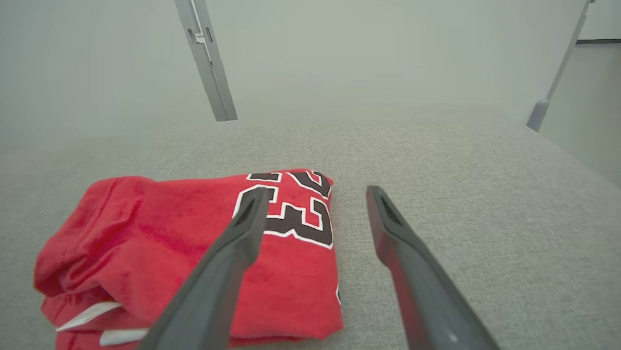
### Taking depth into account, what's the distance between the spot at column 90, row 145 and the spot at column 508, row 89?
102.3 centimeters

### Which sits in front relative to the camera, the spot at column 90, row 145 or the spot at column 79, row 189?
the spot at column 79, row 189

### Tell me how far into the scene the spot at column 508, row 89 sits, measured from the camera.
70.0 centimeters

